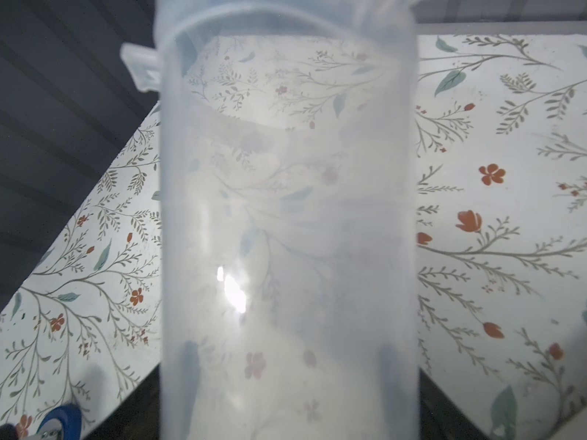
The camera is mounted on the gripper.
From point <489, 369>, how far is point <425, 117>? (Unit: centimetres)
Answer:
17.7
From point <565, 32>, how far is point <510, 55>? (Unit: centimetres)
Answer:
4.7
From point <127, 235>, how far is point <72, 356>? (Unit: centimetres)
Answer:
10.6
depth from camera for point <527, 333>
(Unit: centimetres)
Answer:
14.0
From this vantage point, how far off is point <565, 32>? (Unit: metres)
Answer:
0.211
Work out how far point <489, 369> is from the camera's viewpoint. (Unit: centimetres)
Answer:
13.9
